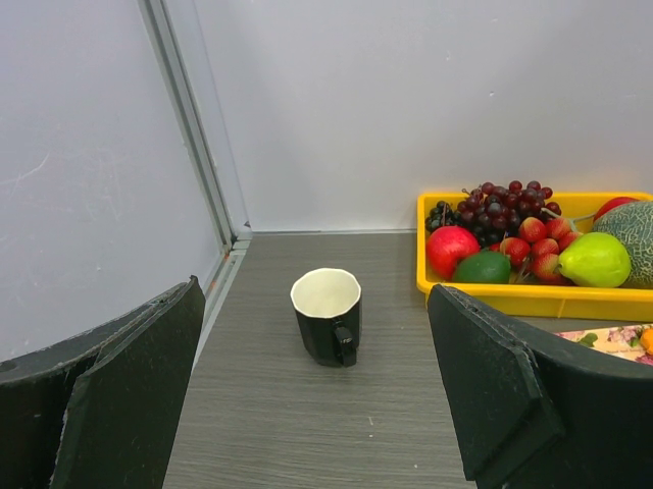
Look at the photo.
Tell me how far into the scene pixel (x=248, y=384) sits, measured from the camera. No need to be exact. -> 51 centimeters.
Tell me how far into the scene pixel (x=563, y=38) sits, measured from the camera. No need to be exact. -> 55 centimeters.
So is pixel (x=368, y=164) further from the camera than 40 centimeters, would you say? (Y/N) -> Y.
